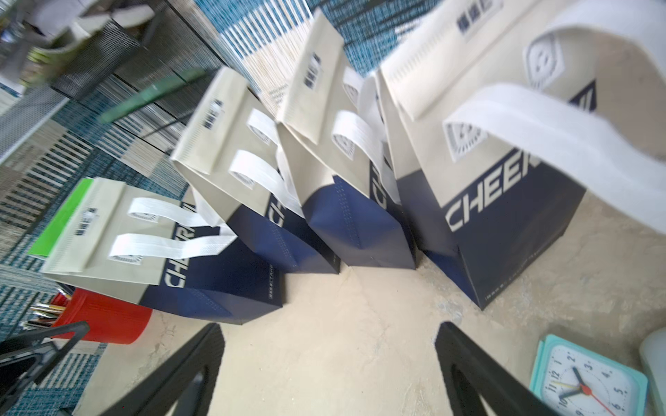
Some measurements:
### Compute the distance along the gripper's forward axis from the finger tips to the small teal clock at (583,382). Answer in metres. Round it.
0.05 m.

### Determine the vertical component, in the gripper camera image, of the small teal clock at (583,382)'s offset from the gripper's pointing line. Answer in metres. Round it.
Down by 0.12 m.

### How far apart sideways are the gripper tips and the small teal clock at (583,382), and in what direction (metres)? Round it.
Right by 0.21 m.

